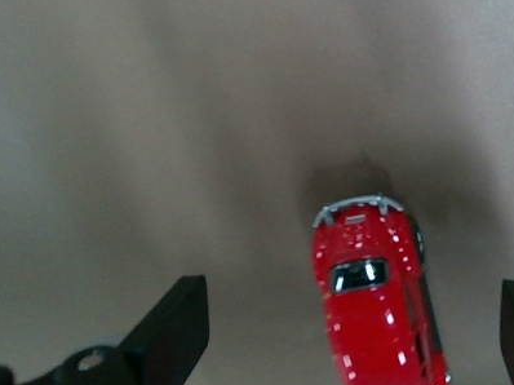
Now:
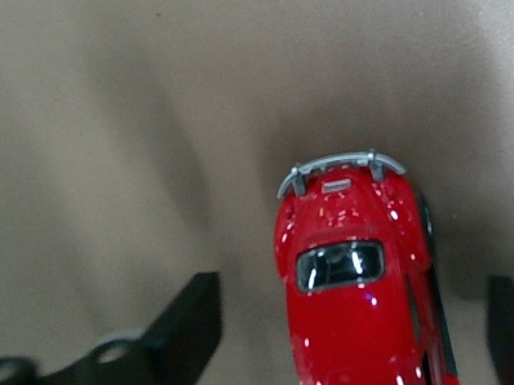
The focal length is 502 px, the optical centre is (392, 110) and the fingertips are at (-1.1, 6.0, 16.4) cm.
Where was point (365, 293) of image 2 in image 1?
[375, 293]
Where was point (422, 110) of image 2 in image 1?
[419, 164]
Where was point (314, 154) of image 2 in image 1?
[338, 192]
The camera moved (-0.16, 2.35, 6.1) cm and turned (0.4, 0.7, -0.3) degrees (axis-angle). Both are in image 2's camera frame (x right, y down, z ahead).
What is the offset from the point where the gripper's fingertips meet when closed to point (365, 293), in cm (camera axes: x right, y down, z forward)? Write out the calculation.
Match in image 1: (375, 293)
Lens distortion: small
Corrected for the turn = (375, 293) rotated by (-0.4, -0.7, 0.3) degrees = (368, 297)
Shift in y = 297 − 293 = 4 px, too small to triangulate
Depth by eye ≈ 12.0 cm
Right of the camera = (x − centre x) × depth ÷ focal length = (365 − 392) × 12.0 ÷ 502 = -0.6 cm
Down from the camera = (y − centre y) × depth ÷ focal length = (293 − 110) × 12.0 ÷ 502 = 4.4 cm
From the fingertips = (right, down, depth) − fingertips = (-0.6, 4.4, 12.0) − (-1.1, 6.0, 16.4) = (0.5, -1.6, -4.4) cm
Would the fingertips close on that exact spot? no
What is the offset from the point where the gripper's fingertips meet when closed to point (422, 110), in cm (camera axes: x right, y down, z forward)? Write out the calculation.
Match in image 1: (419, 164)
Lens distortion: small
Corrected for the turn = (419, 164) rotated by (-0.4, -0.7, 0.3) degrees = (413, 168)
Shift in y = 168 − 110 = 58 px
Pixels from centre = 168 − 110 = 58 px
Depth = (focal length × move down − pixels from centre × move ahead) ÷ shift = (502 × 2.35 − 58 × 6.1) ÷ 58 = (1179.7 − 353.8) ÷ 58 = 825.9 ÷ 58 = 14.2 cm
Right of the camera = (x − centre x) × depth ÷ focal length = (422 − 392) × 14.2 ÷ 502 = 0.8 cm
Down from the camera = (y − centre y) × depth ÷ focal length = (110 − 110) × 14.2 ÷ 502 = 0.0 cm
From the fingertips = (right, down, depth) − fingertips = (0.8, 0.0, 14.2) − (-1.1, 6.0, 16.4) = (1.9, -6.0, -2.2) cm
Would the fingertips close on that exact spot? no
